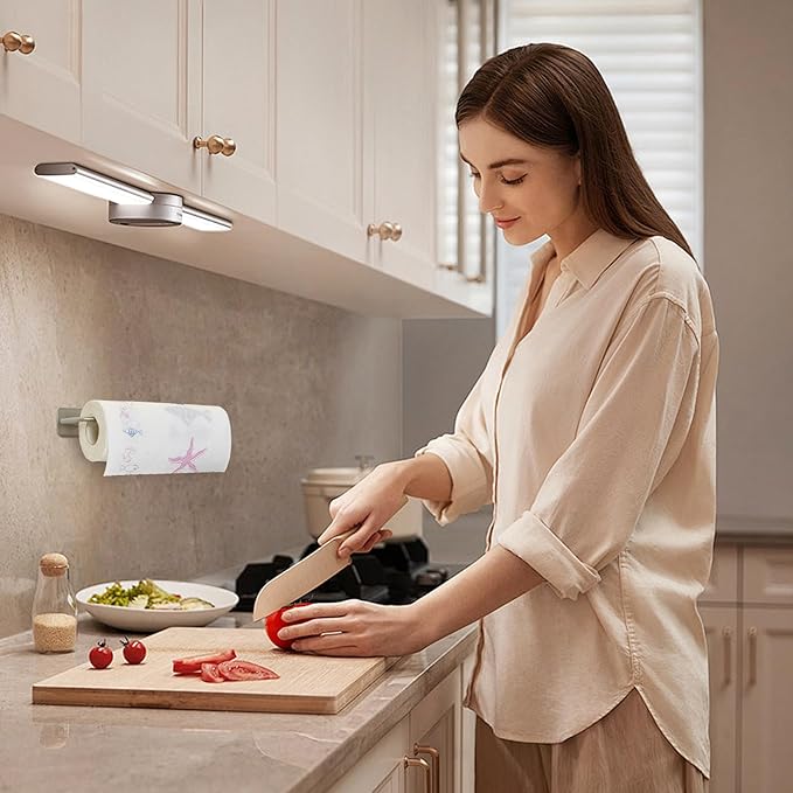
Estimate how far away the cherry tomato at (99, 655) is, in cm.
236.5
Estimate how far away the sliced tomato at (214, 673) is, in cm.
231.0
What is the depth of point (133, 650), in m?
2.401
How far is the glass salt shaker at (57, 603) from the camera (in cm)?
267.1
